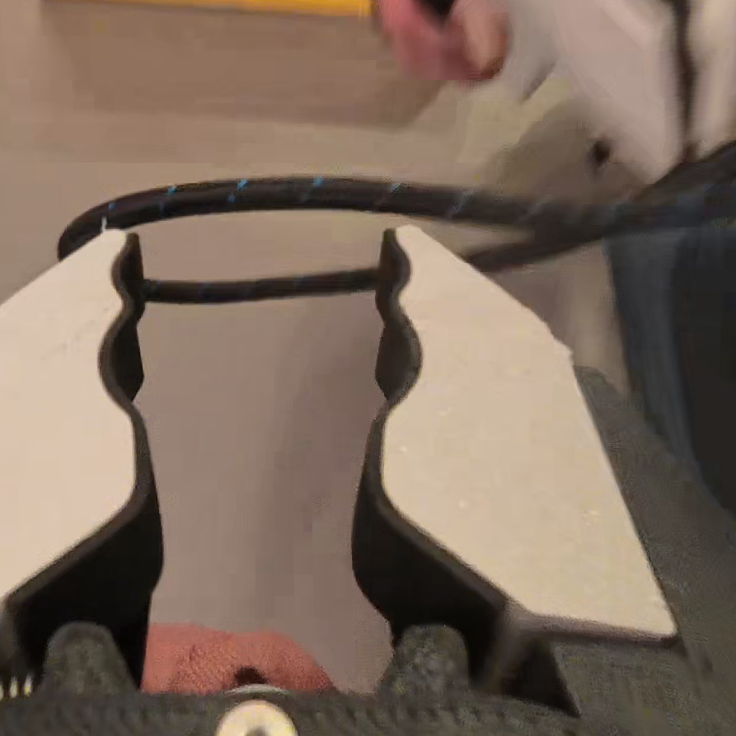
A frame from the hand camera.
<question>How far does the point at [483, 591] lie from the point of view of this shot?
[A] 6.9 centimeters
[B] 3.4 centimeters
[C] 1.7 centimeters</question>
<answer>[A] 6.9 centimeters</answer>
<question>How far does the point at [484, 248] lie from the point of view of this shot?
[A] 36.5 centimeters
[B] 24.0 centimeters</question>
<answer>[A] 36.5 centimeters</answer>
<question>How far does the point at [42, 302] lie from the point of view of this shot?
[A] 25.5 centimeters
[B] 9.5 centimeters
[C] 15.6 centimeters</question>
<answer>[B] 9.5 centimeters</answer>
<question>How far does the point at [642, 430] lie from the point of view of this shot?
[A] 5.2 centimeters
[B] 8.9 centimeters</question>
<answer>[B] 8.9 centimeters</answer>
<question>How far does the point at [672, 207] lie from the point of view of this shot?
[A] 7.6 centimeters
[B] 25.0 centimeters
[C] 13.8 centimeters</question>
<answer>[C] 13.8 centimeters</answer>
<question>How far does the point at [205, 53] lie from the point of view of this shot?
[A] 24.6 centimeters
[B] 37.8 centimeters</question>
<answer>[B] 37.8 centimeters</answer>
